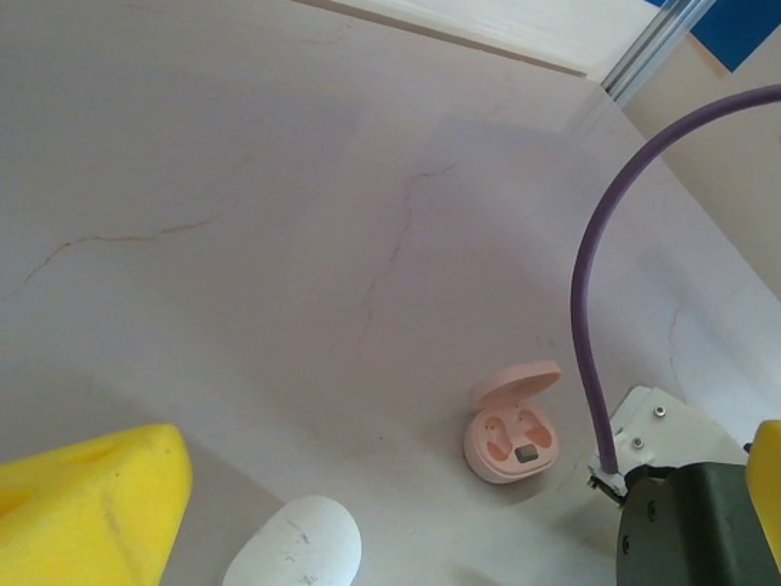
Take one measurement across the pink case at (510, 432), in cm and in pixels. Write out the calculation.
Real size: about 5.9 cm
Opposite edges: (510, 482), (512, 368)
Size in pixels = sqrt((512 - 510)^2 + (482 - 368)^2) = 114 px
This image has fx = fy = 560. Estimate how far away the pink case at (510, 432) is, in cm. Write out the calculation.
Distance = focal length * real size / size in pixels = 560 * 5.9 / 114 = 29.0 cm
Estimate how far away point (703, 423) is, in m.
0.272
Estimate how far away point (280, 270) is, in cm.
32.4
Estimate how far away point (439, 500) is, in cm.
28.1
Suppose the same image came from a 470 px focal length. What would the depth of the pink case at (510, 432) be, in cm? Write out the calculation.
Distance = focal length * real size / size in pixels = 470 * 5.9 / 114 = 24.3 cm
